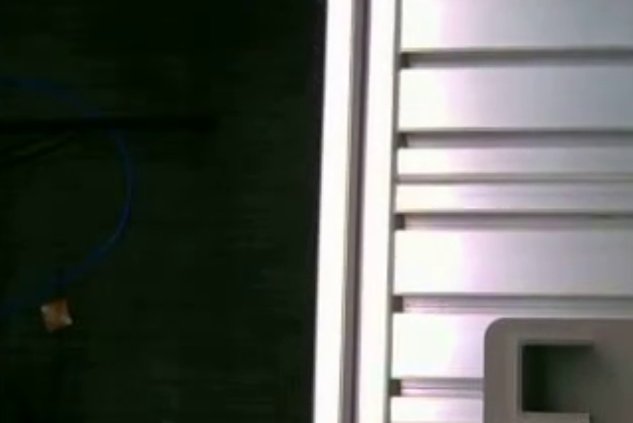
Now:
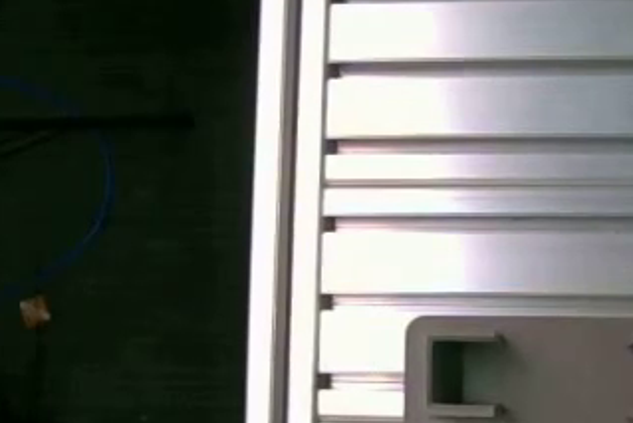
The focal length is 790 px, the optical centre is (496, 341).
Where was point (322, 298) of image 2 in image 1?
[393, 300]
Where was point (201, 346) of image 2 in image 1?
[224, 350]
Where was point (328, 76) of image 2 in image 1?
[399, 66]
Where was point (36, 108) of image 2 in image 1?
[58, 110]
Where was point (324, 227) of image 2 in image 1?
[395, 224]
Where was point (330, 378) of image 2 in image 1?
[401, 384]
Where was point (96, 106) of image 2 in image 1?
[118, 108]
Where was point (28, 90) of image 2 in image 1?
[50, 92]
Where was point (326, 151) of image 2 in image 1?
[397, 145]
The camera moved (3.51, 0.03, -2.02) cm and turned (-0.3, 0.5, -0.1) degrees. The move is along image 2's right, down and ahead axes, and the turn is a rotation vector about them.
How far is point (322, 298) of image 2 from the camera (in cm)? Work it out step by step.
In image 1: (393, 300)
Lens distortion: small
Without the rotation = (393, 300) rotated by (0.3, -0.5, 0.1) degrees = (386, 296)
Disparity in x = 386 - 322 = 64 px
Pixels from centre = 386 - 496 = -110 px
Depth = (focal length · move right - pixels from centre · move ahead) / disparity = (790 · 3.51 - (-110) · (-2.02)) / 64 = (2772.9 - 222.2) / 64 = 2550.7 / 64 = 39.9 cm
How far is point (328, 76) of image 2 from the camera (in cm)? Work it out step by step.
In image 1: (399, 66)
Lens distortion: small
Without the rotation = (399, 66) rotated by (0.3, -0.5, 0.1) degrees = (392, 61)
Disparity in x = 392 - 328 = 64 px
Pixels from centre = 392 - 496 = -104 px
Depth = (focal length · move right - pixels from centre · move ahead) / disparity = (790 · 3.51 - (-104) · (-2.02)) / 64 = (2772.9 - 210.08) / 64 = 2562.82 / 64 = 40.0 cm
